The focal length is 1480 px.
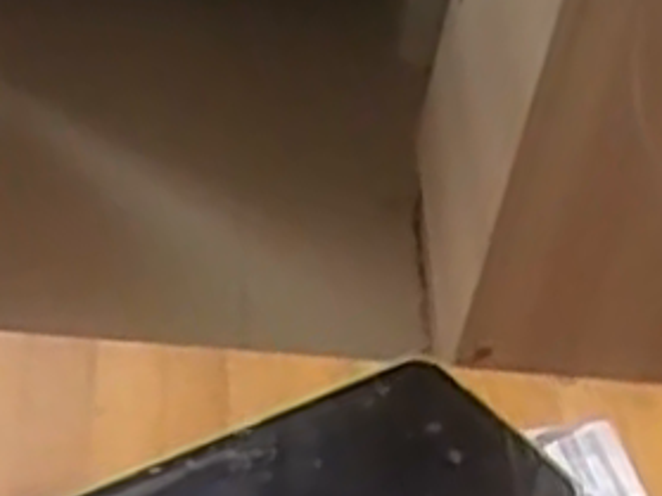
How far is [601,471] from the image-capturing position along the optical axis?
474mm

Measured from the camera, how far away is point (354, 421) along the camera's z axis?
46.3 cm

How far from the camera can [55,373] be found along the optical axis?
46.9 centimetres

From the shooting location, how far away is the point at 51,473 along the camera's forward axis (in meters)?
0.428

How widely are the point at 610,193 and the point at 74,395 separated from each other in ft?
2.271

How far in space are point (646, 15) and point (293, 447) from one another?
62.9 cm

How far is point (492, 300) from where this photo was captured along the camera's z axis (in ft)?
3.732

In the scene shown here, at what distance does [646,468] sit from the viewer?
48.6 centimetres

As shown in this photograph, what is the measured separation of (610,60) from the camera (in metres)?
1.014

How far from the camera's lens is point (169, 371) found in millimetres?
480

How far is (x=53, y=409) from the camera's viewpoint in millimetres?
454

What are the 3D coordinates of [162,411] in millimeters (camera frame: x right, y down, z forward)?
(-53, 51, 458)

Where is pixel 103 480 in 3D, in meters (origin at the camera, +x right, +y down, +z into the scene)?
(-0.066, 0.067, 0.423)

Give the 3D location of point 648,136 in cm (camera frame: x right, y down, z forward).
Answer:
(22.1, -7.8, 105.6)
